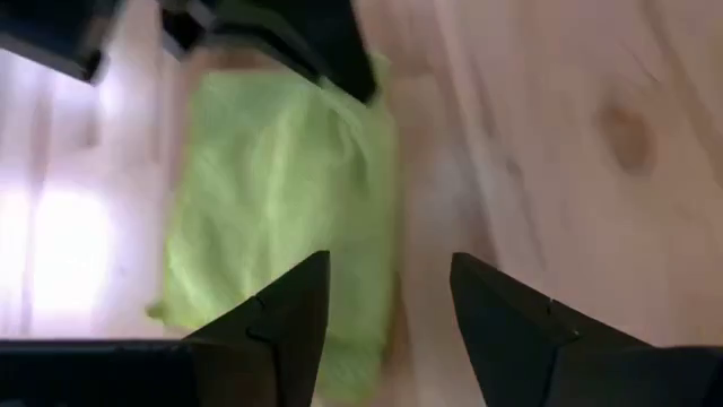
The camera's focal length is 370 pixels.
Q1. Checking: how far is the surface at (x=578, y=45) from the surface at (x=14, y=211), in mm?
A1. 337 millimetres

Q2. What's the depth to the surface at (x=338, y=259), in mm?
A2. 168 millimetres

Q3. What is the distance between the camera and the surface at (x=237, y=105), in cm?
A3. 20.4 centimetres

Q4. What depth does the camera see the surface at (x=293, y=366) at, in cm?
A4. 6.7 centimetres

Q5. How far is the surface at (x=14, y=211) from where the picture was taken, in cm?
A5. 23.1 centimetres

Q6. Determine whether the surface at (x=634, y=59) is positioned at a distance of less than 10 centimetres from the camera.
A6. no

